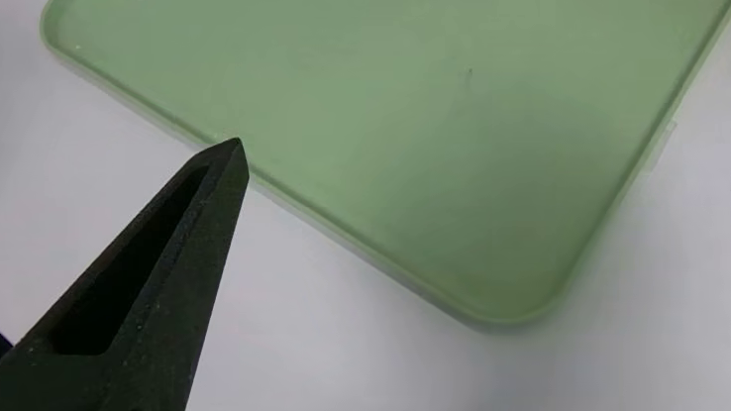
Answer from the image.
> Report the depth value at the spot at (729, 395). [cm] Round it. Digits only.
26
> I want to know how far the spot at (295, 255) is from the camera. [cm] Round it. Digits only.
34
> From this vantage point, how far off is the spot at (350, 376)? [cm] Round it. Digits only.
31
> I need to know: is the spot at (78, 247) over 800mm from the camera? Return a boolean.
false
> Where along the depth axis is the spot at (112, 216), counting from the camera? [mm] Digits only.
381
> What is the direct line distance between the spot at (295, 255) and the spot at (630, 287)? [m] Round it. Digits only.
0.17
